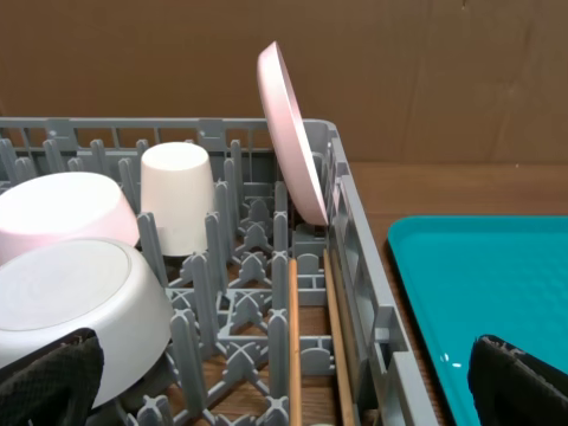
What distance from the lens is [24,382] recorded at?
0.069m

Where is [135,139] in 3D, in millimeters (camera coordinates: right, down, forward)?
(-189, -94, 491)

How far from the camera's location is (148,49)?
0.539 m

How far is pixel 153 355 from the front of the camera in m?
0.228

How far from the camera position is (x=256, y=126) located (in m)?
0.472

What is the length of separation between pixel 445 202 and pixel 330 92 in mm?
225

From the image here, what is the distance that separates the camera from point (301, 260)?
345mm

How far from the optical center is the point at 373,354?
0.674 ft

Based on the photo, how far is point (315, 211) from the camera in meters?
0.339

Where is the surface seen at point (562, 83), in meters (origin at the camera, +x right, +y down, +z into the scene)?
(0.404, -0.188, 0.548)

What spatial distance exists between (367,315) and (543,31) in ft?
1.672

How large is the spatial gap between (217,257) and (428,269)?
0.692 ft

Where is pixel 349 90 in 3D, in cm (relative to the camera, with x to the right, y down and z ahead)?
(9.6, -17.8, 55.8)

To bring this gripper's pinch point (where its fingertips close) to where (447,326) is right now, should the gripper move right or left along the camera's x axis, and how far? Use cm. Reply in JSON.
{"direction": "right", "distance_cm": 13.6}

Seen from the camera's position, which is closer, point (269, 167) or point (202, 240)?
point (202, 240)

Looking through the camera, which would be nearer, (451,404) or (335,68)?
(451,404)

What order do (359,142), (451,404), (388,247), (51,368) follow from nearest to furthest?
(51,368) → (451,404) → (388,247) → (359,142)

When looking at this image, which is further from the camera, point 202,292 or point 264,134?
point 264,134

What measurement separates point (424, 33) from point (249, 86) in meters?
0.251

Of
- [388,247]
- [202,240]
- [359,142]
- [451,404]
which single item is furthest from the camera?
[359,142]

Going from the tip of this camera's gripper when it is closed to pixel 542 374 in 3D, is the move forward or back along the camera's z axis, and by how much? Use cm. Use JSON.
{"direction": "back", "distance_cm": 2.4}

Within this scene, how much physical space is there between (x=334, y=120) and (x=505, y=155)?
28.6 cm

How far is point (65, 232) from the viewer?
28.3 cm

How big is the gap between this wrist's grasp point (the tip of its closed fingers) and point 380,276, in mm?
134

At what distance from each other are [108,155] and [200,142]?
11.9cm

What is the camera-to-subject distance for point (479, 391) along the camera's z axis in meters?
0.091

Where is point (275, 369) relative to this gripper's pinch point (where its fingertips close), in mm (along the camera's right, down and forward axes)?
(-5, 56, 126)
